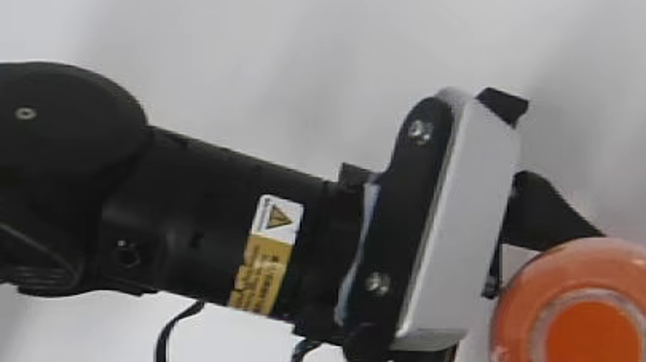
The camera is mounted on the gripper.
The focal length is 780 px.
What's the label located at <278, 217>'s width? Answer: 1.5cm
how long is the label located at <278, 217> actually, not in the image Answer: 4.3cm
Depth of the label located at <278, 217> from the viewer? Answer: 27.0cm
